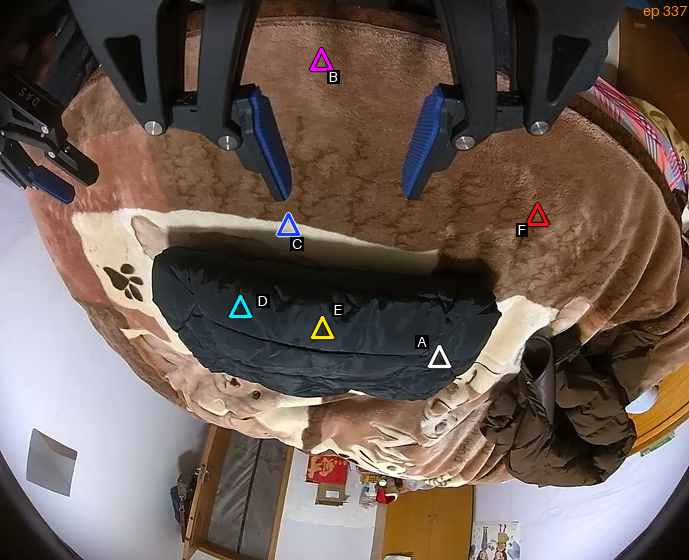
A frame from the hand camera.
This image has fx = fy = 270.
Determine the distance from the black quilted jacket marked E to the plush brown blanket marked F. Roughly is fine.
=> about 28 centimetres
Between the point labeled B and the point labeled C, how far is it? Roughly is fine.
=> about 20 centimetres
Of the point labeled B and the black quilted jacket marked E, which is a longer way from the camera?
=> the black quilted jacket marked E
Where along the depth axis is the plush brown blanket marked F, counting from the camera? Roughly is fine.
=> about 25 centimetres
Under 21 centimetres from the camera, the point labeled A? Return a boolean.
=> false
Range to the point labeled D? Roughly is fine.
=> about 29 centimetres
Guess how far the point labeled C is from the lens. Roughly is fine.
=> about 32 centimetres
